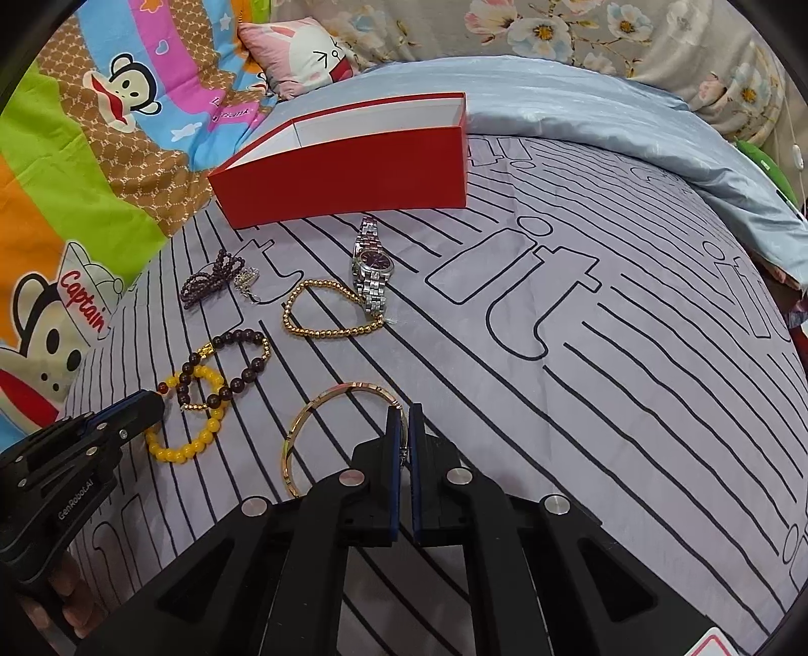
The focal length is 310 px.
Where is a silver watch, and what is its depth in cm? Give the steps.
Pixel: (371, 267)
Edge pixels: (352, 265), (393, 265)
Apparent size = 393 - 352 = 41 px
Real size: about 2.5 cm
Depth = focal length * real size / apparent size = 310 * 2.5 / 41 = 18.9 cm
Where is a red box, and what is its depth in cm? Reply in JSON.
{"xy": [388, 153], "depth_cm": 19.1}
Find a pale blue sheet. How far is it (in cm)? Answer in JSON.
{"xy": [520, 96], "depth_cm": 36.8}
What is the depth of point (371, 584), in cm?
9.2
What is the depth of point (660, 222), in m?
0.19
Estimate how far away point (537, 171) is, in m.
0.25
